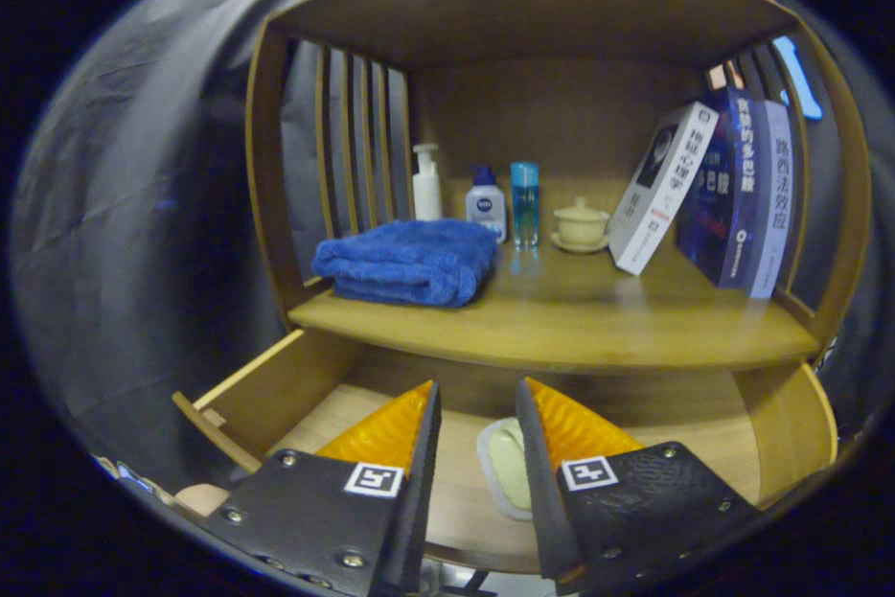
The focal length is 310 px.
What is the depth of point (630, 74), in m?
0.368
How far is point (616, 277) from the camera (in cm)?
33.4
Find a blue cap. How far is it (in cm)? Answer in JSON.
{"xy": [484, 177], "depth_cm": 44.2}
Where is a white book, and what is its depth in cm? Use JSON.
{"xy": [659, 187], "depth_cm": 29.3}
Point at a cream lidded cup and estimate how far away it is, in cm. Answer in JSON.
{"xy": [580, 223], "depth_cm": 38.9}
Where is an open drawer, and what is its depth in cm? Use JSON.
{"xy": [268, 391], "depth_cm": 23.4}
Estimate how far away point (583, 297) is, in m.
0.292
